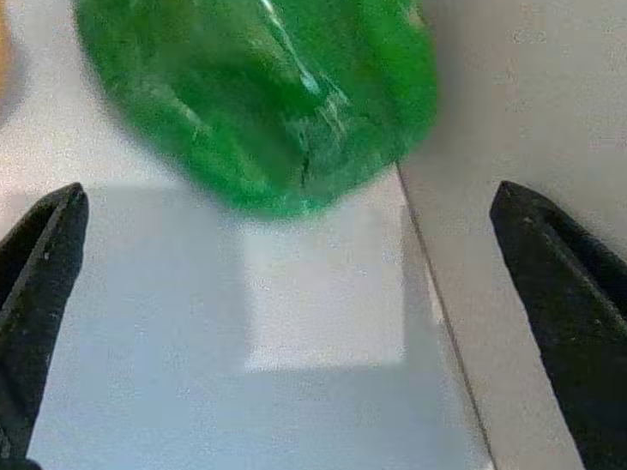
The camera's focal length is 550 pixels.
Query: What's the distance from my viewpoint to point (560, 255)?
Result: 4.2 inches.
Query: Can you tell how far point (39, 171) is from the camera?
Result: 6.0 inches.
Query: Estimate depth: point (541, 145).
Result: 5.2 inches.
